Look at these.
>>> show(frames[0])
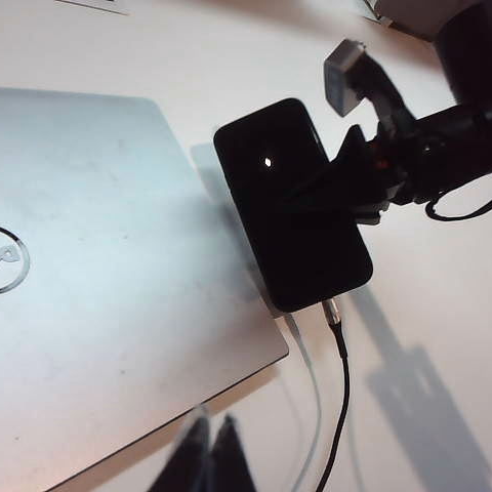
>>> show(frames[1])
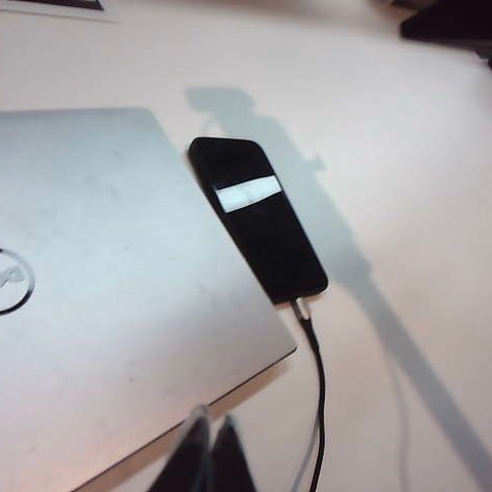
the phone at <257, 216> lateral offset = 5 millimetres right
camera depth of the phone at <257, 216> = 396 millimetres
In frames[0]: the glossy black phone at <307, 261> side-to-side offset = 44 millimetres right
